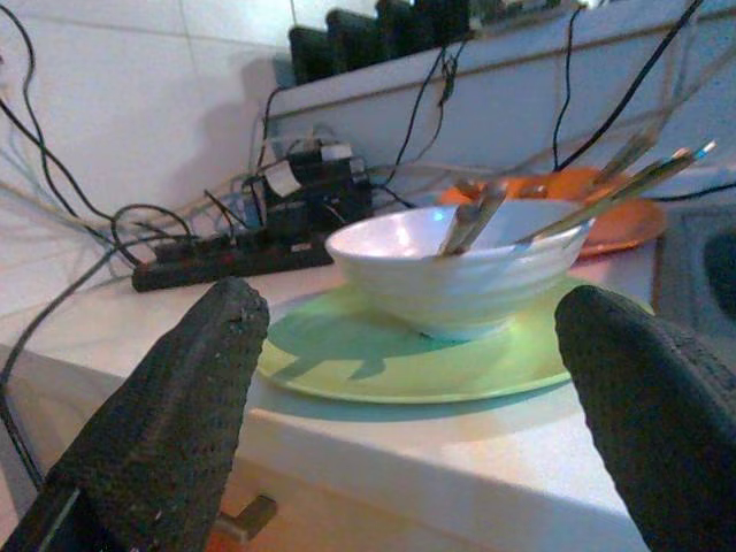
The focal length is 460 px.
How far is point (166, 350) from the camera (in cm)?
7.2
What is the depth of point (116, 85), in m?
0.634
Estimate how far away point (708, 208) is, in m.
0.498
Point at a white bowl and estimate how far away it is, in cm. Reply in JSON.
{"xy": [461, 298], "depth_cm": 24.1}
